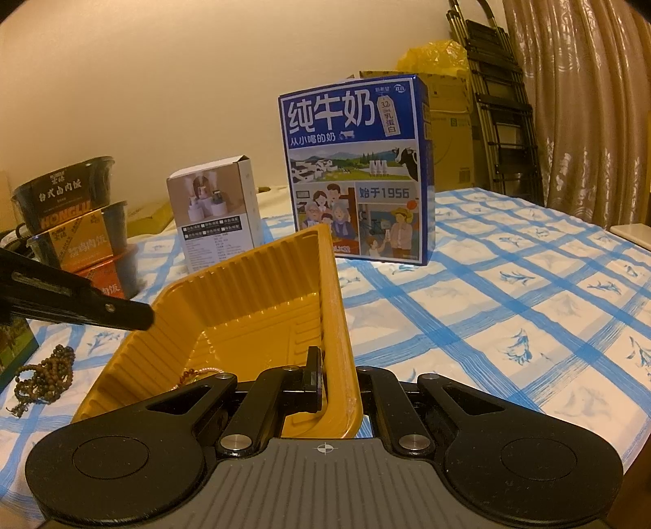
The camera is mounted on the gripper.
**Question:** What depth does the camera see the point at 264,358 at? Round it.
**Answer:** Its depth is about 26 cm.

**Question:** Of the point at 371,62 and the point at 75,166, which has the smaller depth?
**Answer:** The nearer one is the point at 75,166.

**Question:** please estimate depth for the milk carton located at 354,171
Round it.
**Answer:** 43 cm or so.

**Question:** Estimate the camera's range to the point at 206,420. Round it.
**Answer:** I'd estimate 6 cm.

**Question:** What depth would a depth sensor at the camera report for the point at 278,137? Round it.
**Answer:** 120 cm.

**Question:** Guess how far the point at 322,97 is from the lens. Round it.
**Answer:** The point at 322,97 sits about 40 cm away.

